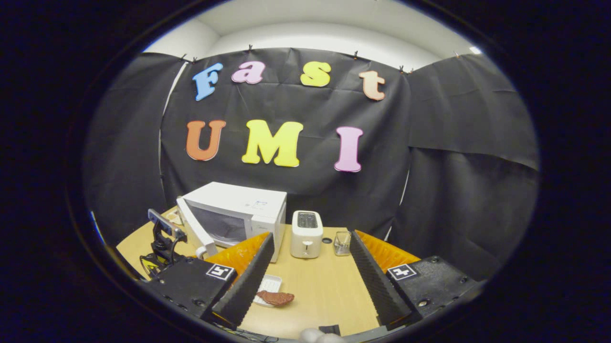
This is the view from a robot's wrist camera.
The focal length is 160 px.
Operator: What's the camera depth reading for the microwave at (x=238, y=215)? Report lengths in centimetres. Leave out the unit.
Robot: 47.3
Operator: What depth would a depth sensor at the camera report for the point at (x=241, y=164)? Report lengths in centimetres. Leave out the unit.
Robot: 88.0
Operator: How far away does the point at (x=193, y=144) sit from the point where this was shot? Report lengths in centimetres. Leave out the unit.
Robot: 81.3
